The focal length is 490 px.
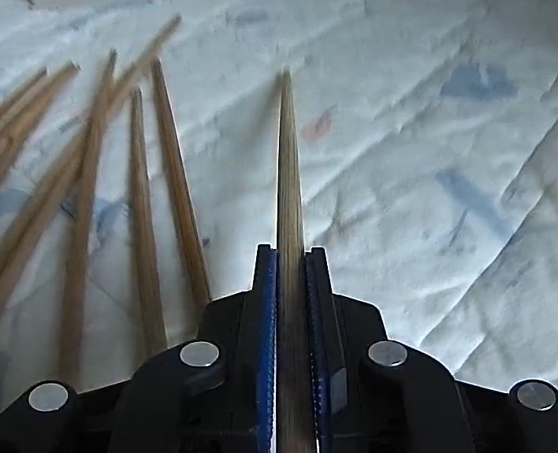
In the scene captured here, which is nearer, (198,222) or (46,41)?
(198,222)

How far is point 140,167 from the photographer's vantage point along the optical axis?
212 mm

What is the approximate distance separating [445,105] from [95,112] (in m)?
0.186

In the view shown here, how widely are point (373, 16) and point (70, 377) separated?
0.914 ft

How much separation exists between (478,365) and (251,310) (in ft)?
0.307

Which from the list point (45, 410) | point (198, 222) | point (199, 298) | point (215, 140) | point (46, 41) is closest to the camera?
point (45, 410)

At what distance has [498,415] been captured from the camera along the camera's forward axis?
0.071 meters

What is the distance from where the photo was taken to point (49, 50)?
0.301 meters

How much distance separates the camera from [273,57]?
0.895 feet

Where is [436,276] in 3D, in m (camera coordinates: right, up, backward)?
(0.057, -0.020, -0.171)

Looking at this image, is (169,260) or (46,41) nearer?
(169,260)

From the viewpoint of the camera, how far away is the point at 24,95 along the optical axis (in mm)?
264

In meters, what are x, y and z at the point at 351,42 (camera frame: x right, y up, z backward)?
(0.045, 0.111, -0.278)

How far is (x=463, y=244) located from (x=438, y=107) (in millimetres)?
87

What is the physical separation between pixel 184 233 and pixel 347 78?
0.130 m

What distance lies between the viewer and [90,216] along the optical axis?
0.197 m

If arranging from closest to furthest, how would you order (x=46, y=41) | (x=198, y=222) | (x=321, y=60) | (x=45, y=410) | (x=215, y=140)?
(x=45, y=410) → (x=198, y=222) → (x=215, y=140) → (x=321, y=60) → (x=46, y=41)

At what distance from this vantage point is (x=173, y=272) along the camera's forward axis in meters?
0.180

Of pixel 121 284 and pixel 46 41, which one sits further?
pixel 46 41

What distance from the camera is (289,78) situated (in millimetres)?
252

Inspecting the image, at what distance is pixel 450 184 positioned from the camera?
198 mm

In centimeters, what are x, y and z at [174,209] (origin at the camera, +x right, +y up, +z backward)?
(-4.3, 0.7, -20.0)

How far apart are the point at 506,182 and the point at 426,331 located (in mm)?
82
